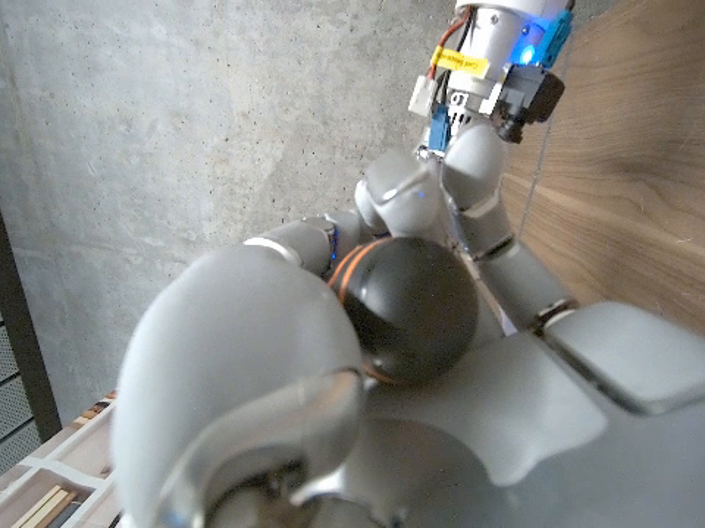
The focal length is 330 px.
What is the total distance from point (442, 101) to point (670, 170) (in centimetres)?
21.1

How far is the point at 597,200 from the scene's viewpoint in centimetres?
37.0

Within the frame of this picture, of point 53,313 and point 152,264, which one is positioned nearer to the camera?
point 152,264

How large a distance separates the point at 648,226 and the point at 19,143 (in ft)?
4.987

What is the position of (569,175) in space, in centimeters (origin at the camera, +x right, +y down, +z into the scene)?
(29.9, -11.2, 44.8)

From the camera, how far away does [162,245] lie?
41.23 inches

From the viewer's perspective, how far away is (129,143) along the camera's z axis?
0.966 meters

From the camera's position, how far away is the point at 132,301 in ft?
3.729

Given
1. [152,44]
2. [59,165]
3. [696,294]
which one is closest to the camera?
[696,294]

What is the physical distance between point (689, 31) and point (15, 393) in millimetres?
1926

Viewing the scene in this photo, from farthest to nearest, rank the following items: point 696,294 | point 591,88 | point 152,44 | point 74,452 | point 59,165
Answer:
point 59,165 → point 152,44 → point 74,452 → point 591,88 → point 696,294

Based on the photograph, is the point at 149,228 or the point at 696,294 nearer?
the point at 696,294

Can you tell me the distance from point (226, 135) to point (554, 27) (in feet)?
2.846

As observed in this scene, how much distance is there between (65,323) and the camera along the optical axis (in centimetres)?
122.7

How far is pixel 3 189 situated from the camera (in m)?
1.096

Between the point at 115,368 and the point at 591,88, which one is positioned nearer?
the point at 591,88

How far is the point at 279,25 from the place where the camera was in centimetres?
80.0

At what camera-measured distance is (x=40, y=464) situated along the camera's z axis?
616 mm

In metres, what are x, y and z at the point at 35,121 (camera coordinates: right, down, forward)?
(-0.944, -0.392, 1.001)

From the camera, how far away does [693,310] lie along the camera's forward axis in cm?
22.7

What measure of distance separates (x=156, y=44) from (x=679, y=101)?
1.064 meters

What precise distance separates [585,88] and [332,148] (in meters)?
0.561

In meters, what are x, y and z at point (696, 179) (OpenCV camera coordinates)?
(0.258, -0.058, 0.242)
